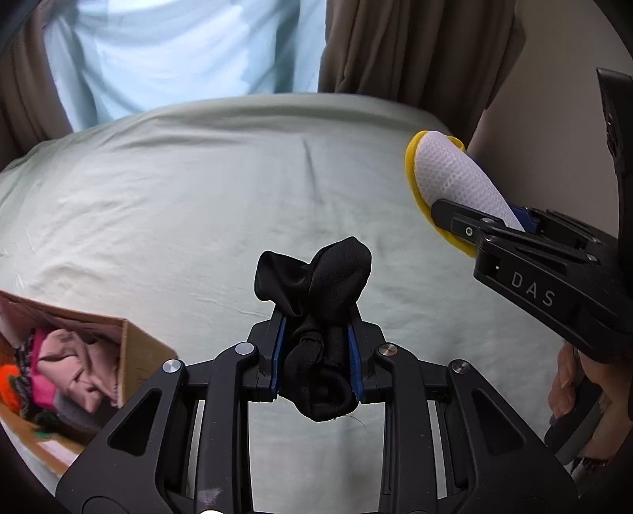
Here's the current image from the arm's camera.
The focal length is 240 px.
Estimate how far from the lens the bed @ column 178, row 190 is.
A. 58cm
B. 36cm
B.
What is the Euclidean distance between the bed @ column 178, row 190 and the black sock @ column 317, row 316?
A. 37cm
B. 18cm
A.
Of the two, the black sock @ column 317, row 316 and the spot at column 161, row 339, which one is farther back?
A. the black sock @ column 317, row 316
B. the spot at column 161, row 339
B.
